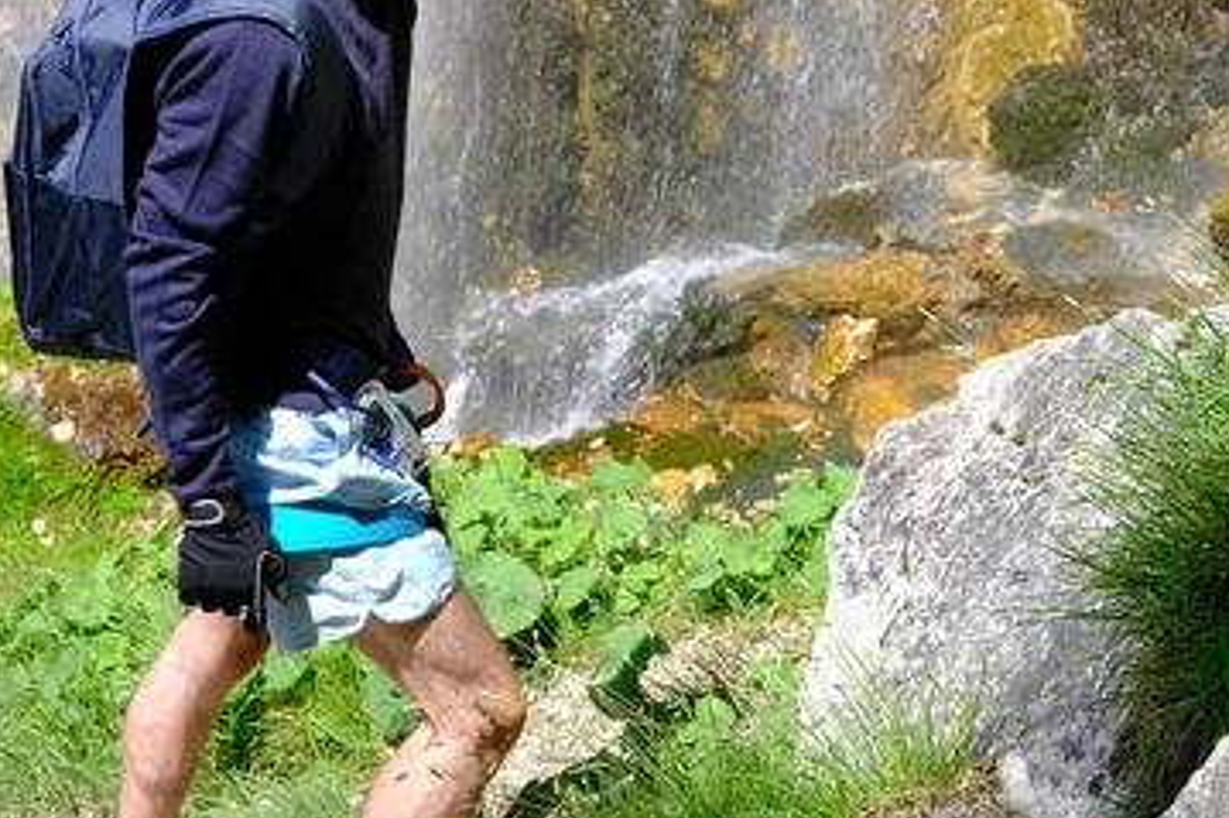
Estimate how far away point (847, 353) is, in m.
8.473
